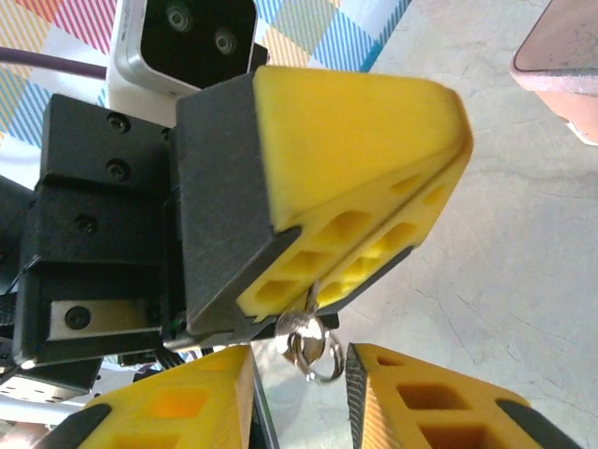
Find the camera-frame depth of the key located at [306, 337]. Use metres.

It's about 0.091 metres away.

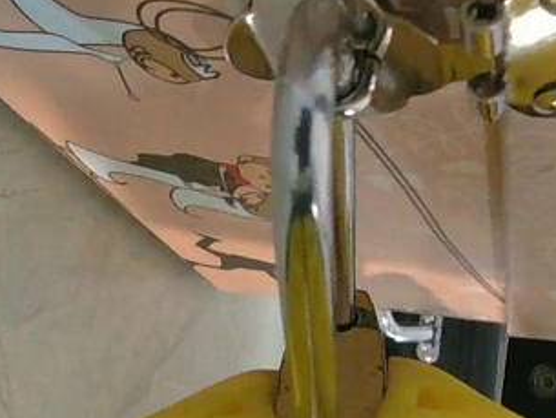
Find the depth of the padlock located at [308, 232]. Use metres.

It's about 0.067 metres away.

